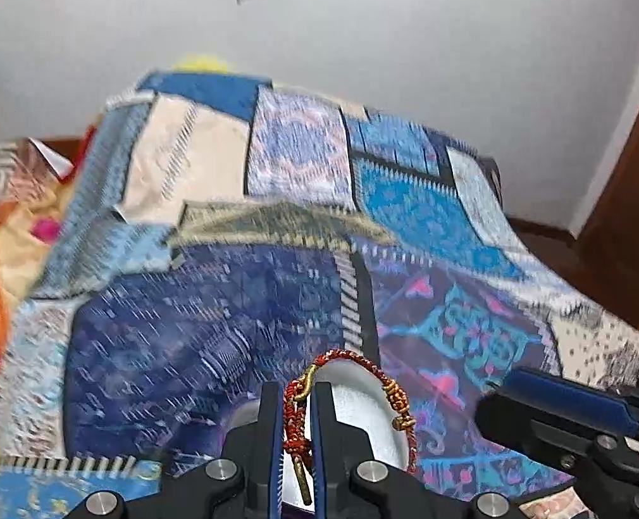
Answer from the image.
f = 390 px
Report the depth value at pixel (x=585, y=280). I need it in cm. Just the number.
178.0
Pixel (x=406, y=502): less than 5.1 cm from camera? Answer yes or no.
no
Roughly how far is pixel (x=227, y=217) from pixel (x=467, y=450) in the actual scene in cm? Just the number.
34.6
Report the depth difference of pixel (x=227, y=217) with respect to pixel (x=467, y=450). I need it in cm. Just the number.
21.3
I'm trying to figure out if pixel (x=318, y=15) or pixel (x=154, y=176) is closer to the camera. Which?
pixel (x=154, y=176)
Pixel (x=219, y=187) — depth in cm? Just the number.
51.3
